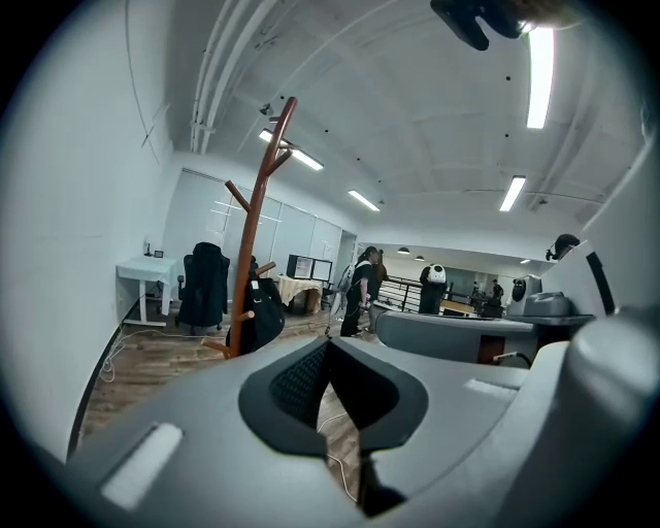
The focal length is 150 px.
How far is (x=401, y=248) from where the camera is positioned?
448.6cm

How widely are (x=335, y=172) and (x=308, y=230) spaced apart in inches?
63.72

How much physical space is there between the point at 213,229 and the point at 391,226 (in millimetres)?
4521

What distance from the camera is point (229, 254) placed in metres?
2.60

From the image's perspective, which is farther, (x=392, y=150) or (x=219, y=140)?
(x=392, y=150)

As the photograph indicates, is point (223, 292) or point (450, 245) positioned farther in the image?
point (450, 245)

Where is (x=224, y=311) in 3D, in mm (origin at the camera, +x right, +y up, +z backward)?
(-1288, -612, -1640)

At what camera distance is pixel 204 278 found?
4.751ft

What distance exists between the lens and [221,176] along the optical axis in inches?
88.48

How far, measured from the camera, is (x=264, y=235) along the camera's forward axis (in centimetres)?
306.6

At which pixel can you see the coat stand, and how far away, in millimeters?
(250, 249), 344 millimeters

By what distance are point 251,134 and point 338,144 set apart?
1.73 metres

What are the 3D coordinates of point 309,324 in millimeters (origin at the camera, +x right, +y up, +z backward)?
(-356, -1115, -2649)

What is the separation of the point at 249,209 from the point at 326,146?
10.410 feet

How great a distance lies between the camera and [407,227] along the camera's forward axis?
13.834 ft

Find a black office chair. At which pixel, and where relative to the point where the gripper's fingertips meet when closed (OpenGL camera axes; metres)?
(204, 284), offset (-1.393, -0.193, -1.334)

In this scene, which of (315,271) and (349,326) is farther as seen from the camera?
(315,271)

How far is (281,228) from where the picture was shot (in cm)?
330.9

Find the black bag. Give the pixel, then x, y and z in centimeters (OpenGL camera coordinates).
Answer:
(263, 315), at (-16.0, -12.8, -34.8)

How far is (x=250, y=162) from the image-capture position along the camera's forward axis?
2.55 meters
